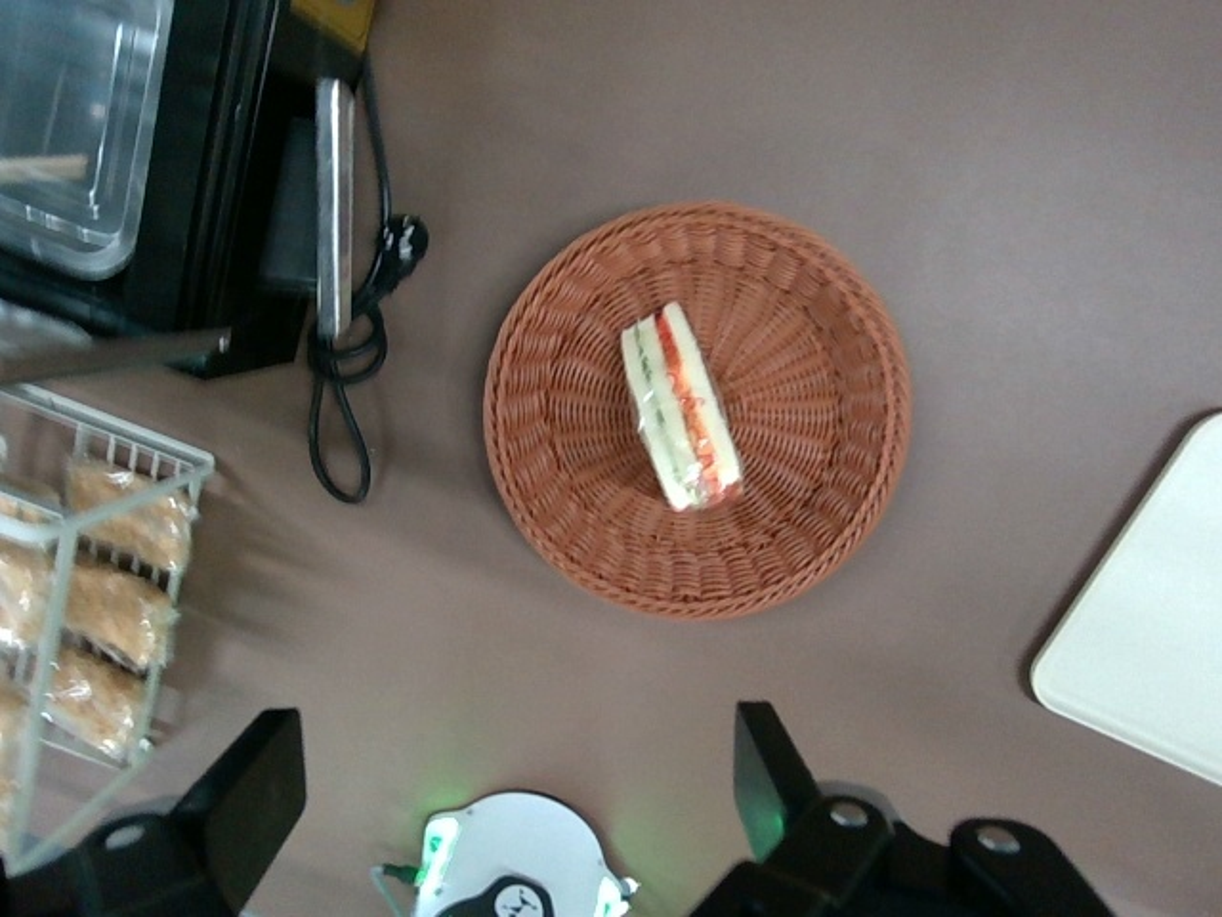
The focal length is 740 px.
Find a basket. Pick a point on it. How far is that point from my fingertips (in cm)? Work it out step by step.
Where the fingertips would meet: pixel (560, 705), depth ≈ 16.3 cm
Basket: pixel (821, 402), depth ≈ 54.2 cm
Forward = object depth − fingertip depth = 54.2 − 16.3 = 37.9 cm
Right of the fingertips ≈ 16.3 cm
Down from the fingertips ≈ -10.1 cm
Total distance = √(forward² + right² + down²) = √(37.9² + 16.3² + (-10.1)²) = 42.5 cm
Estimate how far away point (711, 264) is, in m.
0.530
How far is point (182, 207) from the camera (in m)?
0.428
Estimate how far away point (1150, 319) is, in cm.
51.9
